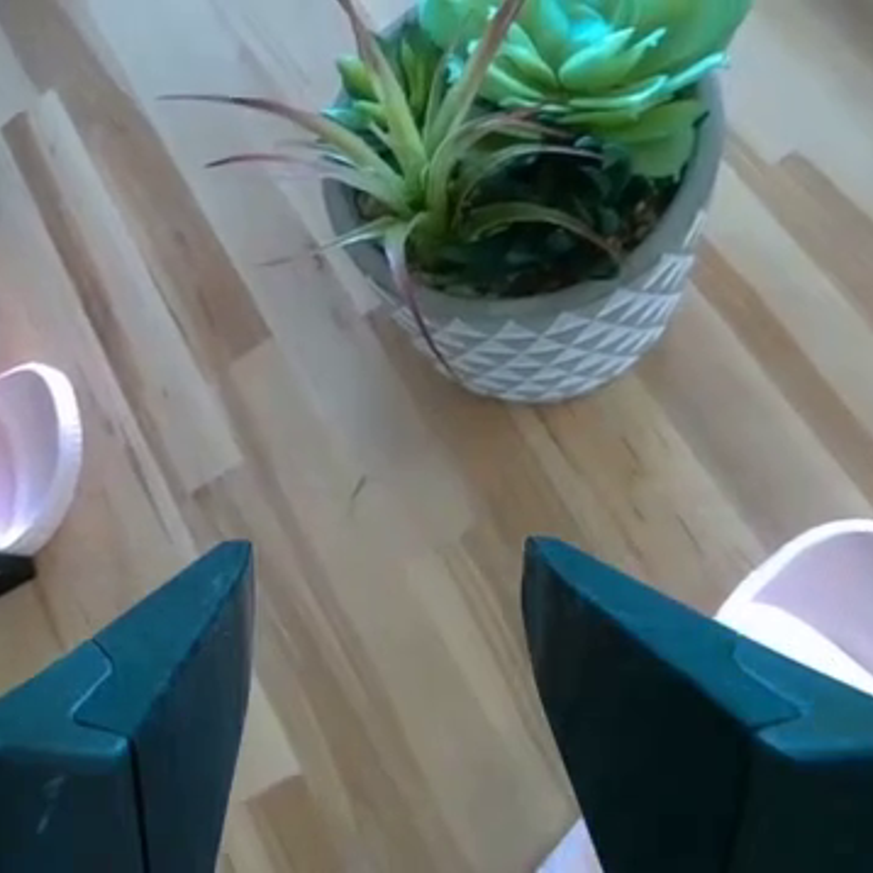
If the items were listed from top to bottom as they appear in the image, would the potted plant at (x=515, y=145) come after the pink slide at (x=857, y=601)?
No
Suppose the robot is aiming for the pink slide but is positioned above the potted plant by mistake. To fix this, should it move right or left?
Right
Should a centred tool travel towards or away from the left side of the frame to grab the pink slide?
Away from
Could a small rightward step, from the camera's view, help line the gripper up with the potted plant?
Yes
